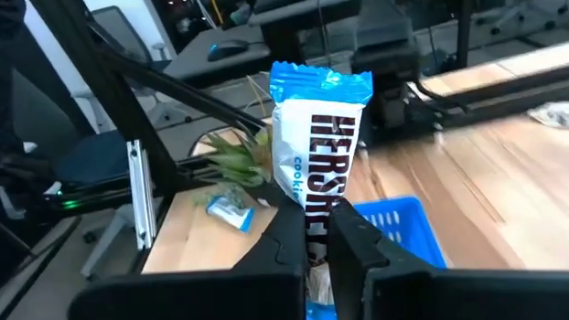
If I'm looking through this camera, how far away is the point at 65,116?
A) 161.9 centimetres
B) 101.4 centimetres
A
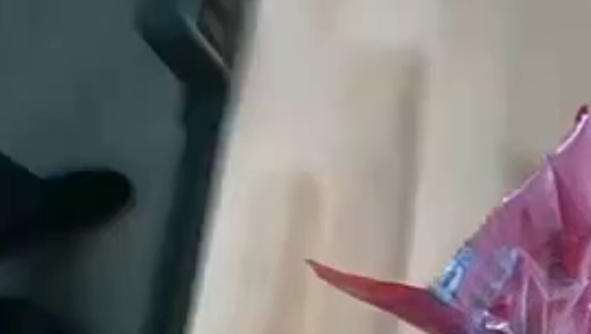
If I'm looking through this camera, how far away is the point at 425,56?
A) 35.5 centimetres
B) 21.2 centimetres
A
